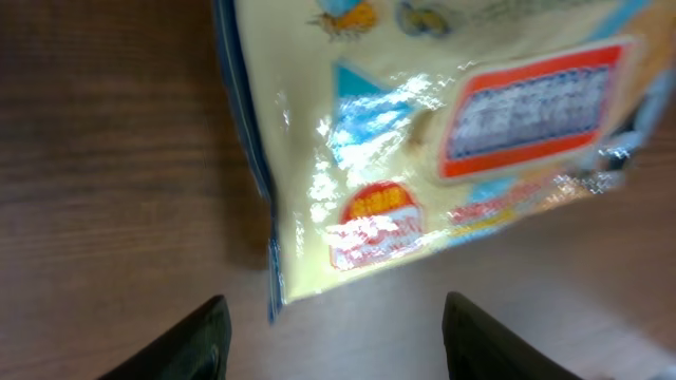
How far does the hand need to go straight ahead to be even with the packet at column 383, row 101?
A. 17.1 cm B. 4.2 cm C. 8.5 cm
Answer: B
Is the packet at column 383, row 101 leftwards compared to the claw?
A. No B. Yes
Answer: A
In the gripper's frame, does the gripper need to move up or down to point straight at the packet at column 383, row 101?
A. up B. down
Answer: A
